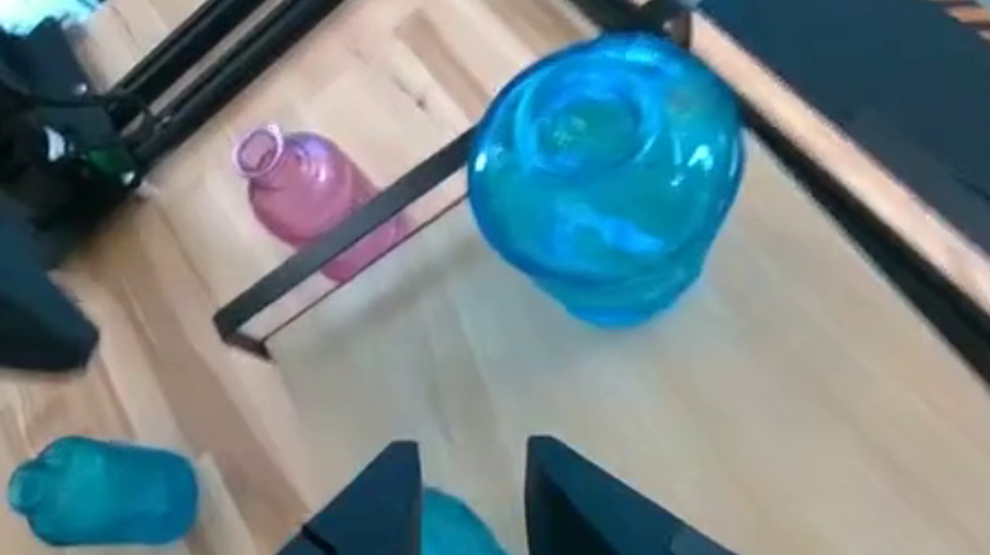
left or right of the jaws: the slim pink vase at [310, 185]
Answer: left
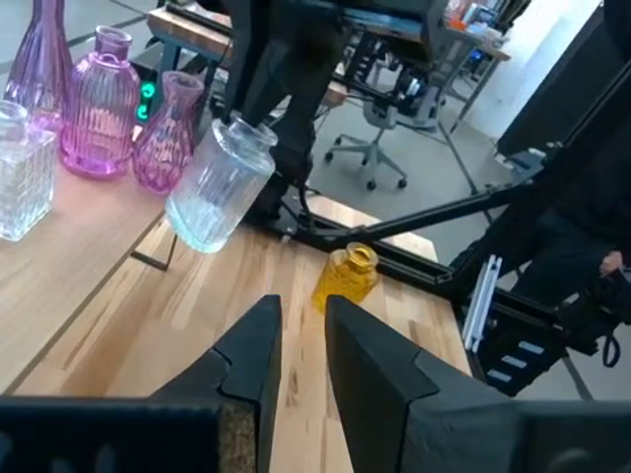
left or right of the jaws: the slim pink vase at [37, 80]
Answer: left
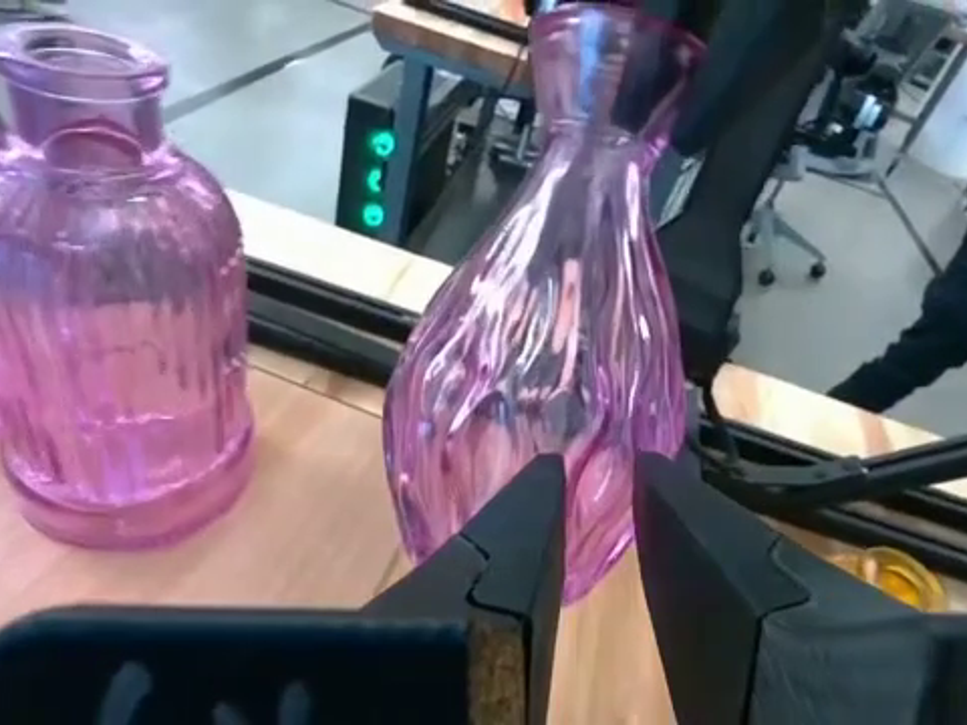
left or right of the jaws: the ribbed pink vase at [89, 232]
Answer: left
